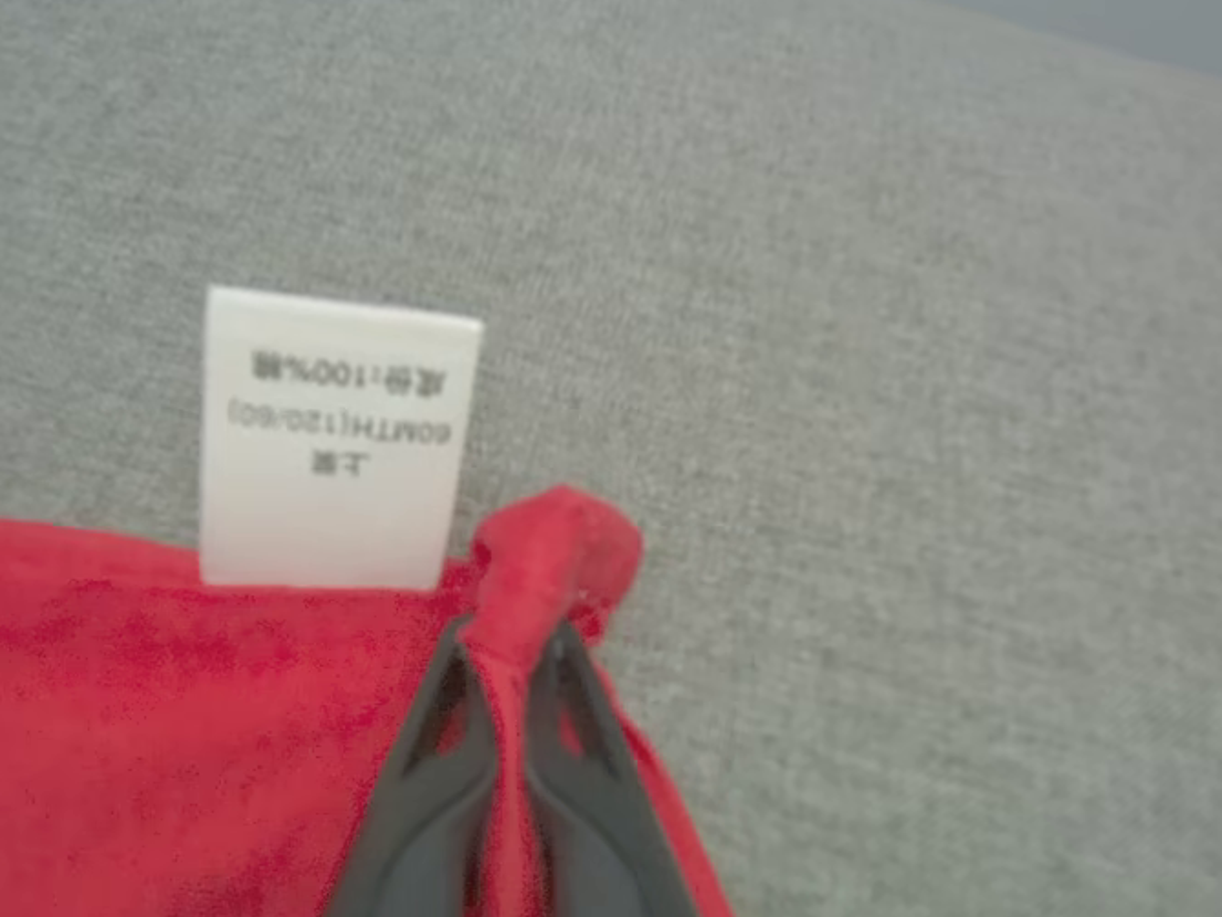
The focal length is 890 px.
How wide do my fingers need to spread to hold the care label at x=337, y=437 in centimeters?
2.5cm
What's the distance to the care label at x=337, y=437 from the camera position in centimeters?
8.6cm
